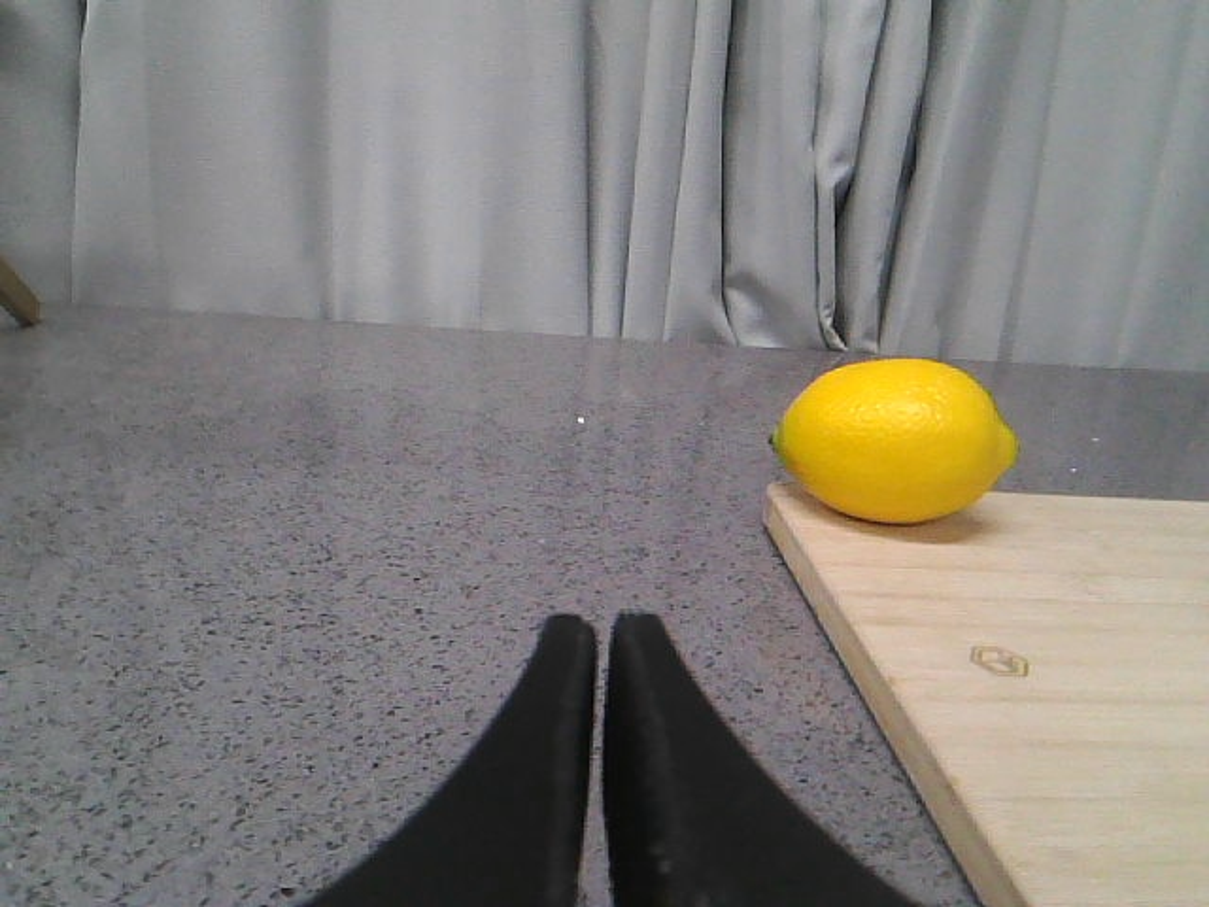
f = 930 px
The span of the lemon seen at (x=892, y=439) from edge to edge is 73 millimetres.
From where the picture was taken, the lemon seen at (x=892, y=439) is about 347 millimetres away.
